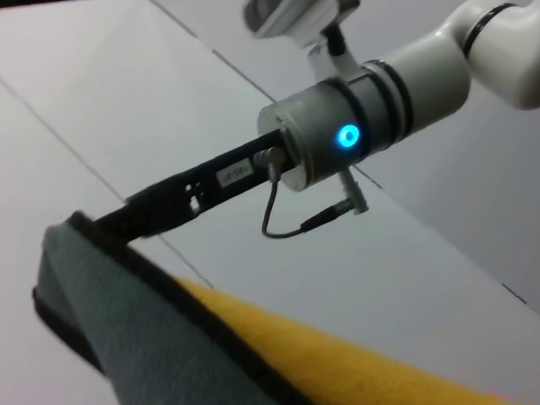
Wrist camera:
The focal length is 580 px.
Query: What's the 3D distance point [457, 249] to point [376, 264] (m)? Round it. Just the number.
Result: 0.16
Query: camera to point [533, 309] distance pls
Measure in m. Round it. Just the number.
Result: 0.81
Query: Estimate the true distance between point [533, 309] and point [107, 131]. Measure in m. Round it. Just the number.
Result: 0.63
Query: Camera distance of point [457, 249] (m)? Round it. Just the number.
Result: 0.85
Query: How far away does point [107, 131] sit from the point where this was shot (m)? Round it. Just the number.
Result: 0.77
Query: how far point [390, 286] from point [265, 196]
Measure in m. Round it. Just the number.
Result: 0.20
